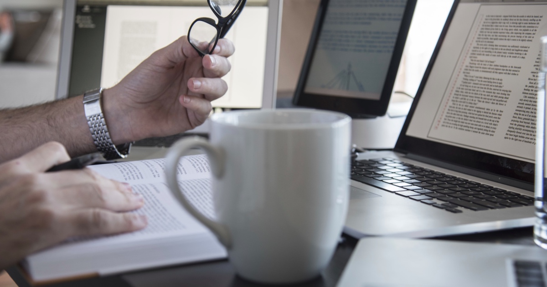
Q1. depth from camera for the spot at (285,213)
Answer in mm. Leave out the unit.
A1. 441

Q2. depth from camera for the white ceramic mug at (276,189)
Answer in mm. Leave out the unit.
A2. 438

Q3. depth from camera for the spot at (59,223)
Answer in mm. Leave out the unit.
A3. 471

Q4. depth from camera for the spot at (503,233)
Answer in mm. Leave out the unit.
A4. 528

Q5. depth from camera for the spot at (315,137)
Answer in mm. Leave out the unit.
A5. 436

